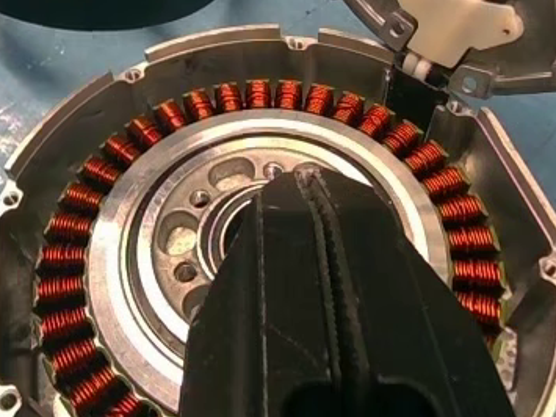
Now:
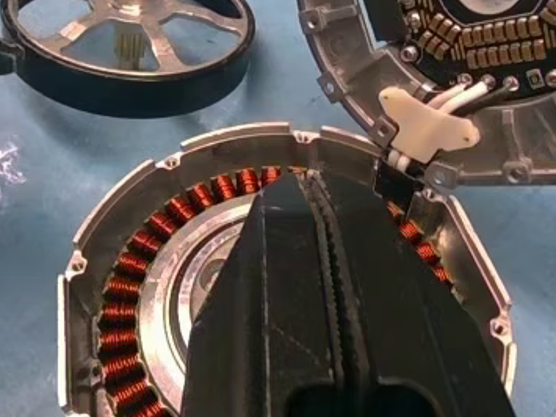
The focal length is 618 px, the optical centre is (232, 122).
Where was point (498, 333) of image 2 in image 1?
[550, 275]
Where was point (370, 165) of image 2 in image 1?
[380, 76]
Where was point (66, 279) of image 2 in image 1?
out of view
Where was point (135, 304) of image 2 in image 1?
[84, 246]
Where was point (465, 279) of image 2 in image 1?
[503, 213]
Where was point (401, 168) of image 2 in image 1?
[420, 76]
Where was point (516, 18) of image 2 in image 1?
out of view
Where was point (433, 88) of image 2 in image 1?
out of view
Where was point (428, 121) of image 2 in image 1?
[456, 12]
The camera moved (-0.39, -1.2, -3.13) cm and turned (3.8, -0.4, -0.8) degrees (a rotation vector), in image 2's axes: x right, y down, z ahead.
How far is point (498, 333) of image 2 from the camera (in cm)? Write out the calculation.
In image 1: (550, 275)
Lens distortion: small
Without the rotation = (550, 275) rotated by (-3.8, 0.4, 0.8) degrees = (559, 325)
Disparity in x = 559 - 498 = 61 px
Pixels from centre = 559 - 232 = 327 px
Depth = (focal length × move right - pixels from centre × move ahead) / disparity = (618 × (-0.39) - 327 × (-3.13)) / 61 = (-241.02 - (-1023.51)) / 61 = 782.49 / 61 = 12.8 cm
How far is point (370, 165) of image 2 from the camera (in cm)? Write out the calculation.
In image 1: (380, 76)
Lens distortion: small
Without the rotation = (380, 76) rotated by (-3.8, 0.4, 0.8) degrees = (385, 119)
Disparity in y = 119 - 165 = -46 px
Pixels from centre = 119 - 122 = -3 px
Depth = (focal length × move down - pixels from centre × move ahead) / disparity = (618 × (-1.2) - (-3) × (-3.13)) / (-46) = (-741.6 - 9.39) / (-46) = -750.99 / (-46) = 16.3 cm
